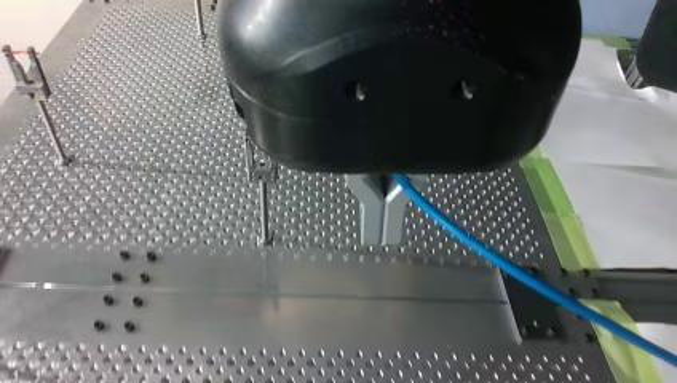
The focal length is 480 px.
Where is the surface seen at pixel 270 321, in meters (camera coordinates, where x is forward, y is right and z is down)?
(0.524, -0.078, 0.129)

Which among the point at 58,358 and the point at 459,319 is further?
the point at 459,319

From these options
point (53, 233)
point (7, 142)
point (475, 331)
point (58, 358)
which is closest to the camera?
point (58, 358)

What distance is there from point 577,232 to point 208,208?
1.624 ft

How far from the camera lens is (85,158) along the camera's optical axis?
2.185 feet

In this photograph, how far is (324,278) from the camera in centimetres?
57.0

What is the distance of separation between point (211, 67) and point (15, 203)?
0.385 metres

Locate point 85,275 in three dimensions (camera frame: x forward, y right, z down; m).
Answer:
(0.542, -0.286, 0.081)

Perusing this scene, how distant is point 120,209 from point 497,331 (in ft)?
1.558

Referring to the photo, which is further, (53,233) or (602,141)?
(602,141)

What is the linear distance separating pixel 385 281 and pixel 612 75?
720mm

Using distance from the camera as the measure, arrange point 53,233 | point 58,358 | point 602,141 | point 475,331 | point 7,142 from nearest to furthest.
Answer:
1. point 58,358
2. point 475,331
3. point 53,233
4. point 7,142
5. point 602,141

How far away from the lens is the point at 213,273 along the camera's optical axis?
1.835 feet

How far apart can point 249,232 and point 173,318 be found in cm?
14.0

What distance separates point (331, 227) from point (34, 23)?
28.48 inches

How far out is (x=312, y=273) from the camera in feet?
1.878

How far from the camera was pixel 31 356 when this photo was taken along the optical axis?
1.553 ft

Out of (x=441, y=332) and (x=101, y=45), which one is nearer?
(x=441, y=332)

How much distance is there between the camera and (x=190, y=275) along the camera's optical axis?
554 millimetres

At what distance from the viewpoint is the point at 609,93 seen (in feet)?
3.030

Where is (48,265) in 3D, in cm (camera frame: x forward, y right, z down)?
(54.5, -32.8, 7.1)

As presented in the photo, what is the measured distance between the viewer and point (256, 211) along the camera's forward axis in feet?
2.069

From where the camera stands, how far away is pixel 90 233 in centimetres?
58.1
